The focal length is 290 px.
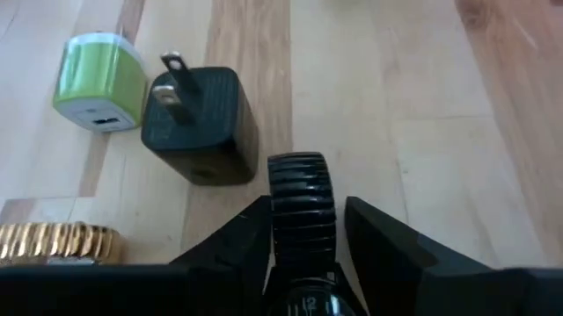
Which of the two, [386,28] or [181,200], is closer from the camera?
[181,200]

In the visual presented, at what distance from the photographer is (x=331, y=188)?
96 mm

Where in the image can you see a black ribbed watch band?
(301,206)

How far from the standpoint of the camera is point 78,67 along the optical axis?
121 mm

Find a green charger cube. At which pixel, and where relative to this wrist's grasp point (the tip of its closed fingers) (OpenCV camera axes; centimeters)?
[99, 81], offset (-8.7, -5.2, 1.0)

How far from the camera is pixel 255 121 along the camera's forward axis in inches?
4.97

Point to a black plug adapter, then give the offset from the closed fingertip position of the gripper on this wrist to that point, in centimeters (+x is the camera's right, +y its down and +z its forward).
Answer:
[201,124], offset (-3.6, -3.0, -1.8)

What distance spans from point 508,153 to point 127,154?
0.166 m

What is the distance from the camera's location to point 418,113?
12.6cm

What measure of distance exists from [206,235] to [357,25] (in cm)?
12.8

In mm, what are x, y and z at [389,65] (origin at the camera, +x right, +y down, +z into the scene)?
(52, -46, 138)

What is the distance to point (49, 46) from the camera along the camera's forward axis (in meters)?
0.172

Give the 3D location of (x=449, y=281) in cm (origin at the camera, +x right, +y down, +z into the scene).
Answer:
(2.9, 2.1, 5.0)

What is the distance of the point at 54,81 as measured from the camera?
0.525 ft

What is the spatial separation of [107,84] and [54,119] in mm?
55

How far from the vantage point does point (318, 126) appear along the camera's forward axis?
0.130 metres

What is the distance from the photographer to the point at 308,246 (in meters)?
0.093

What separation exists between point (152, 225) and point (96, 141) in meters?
0.056

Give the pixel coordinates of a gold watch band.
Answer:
(57, 243)

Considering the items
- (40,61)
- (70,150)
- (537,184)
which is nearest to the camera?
(537,184)

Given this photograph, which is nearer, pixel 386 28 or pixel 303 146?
pixel 303 146
